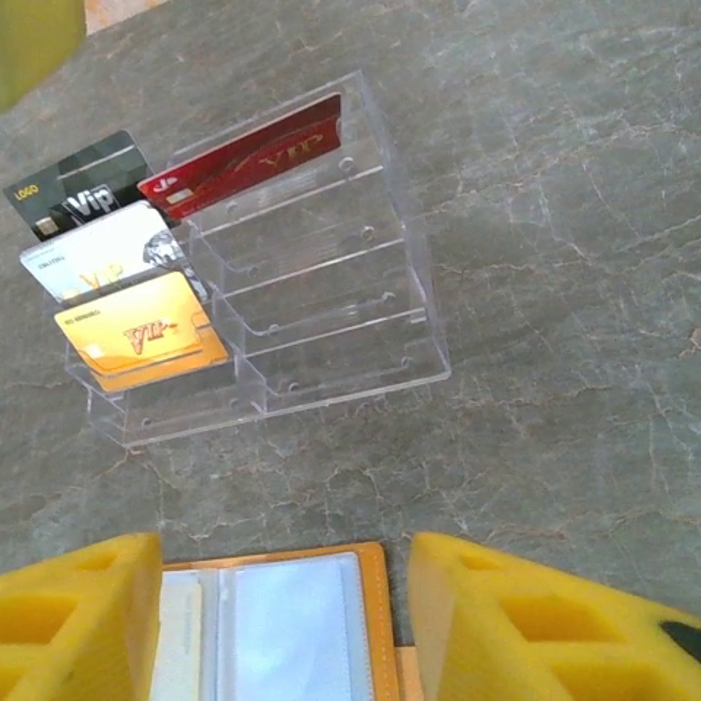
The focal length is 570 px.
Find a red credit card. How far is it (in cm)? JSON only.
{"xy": [303, 135], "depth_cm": 23.6}
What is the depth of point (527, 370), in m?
0.252
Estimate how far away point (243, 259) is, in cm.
36.4
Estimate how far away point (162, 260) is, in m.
0.283
